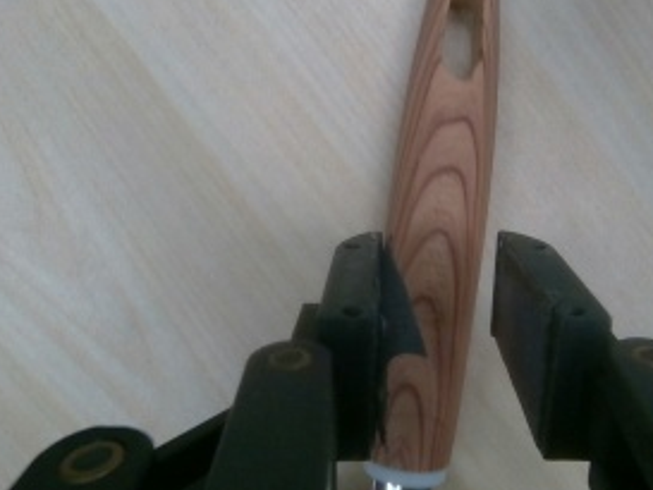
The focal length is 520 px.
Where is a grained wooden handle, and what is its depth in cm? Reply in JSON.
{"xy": [446, 137], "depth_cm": 12.4}
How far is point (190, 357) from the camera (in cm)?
13.6
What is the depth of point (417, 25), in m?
0.129
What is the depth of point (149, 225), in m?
0.132
